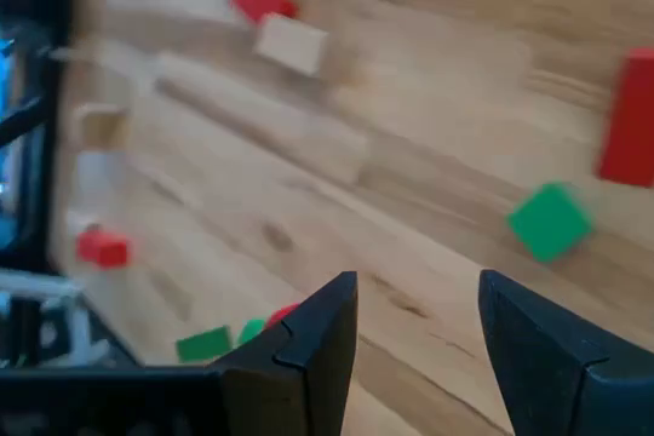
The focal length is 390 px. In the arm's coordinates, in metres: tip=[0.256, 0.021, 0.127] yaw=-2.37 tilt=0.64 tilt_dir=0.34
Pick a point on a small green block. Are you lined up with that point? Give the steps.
Small green block: at (550, 221)
Where the gripper would land if it went straight down: (528, 237)
Gap right in the image: about 0.010 m
Gap up in the image: about 0.009 m
Image right, in the arm's axes = (cos(yaw), sin(yaw)) = (cos(-2.37), sin(-2.37)) = (-0.717, -0.697)
Image up, in the arm's axes = (-sin(yaw), cos(yaw)) = (0.697, -0.717)
Move = gap right * image right + gap up * image up = 0.010 * (-0.717, -0.697) + 0.009 * (0.697, -0.717) = (-0.001, -0.013) m
Goal = tip + move = (0.256, 0.021) + (-0.001, -0.013) = (0.255, 0.008) m
Distance to move = sqrt((-0.001)^2 + (-0.013)^2) = 0.013 m
Lined up (within 0.02 m)? 0.013 < 0.02, so yes
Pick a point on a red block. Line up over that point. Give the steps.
Red block: at (647, 115)
Where the gripper would land if it went straight down: (528, 237)
Gap right in the image: about 0.047 m
Gap up in the image: about 0.060 m
Image right, in the arm's axes = (cos(yaw), sin(yaw)) = (cos(-2.37), sin(-2.37)) = (-0.717, -0.697)
Image up, in the arm's axes = (-sin(yaw), cos(yaw)) = (0.697, -0.717)
Move = gap right * image right + gap up * image up = 0.047 * (-0.717, -0.697) + 0.060 * (0.697, -0.717) = (0.008, -0.076) m
Goal = tip + move = (0.256, 0.021) + (0.008, -0.076) = (0.264, -0.055) m
Distance to move = sqrt(0.008^2 + (-0.076)^2) = 0.076 m
Lined up already (within 0.02 m)? 0.076 >= 0.02, so no
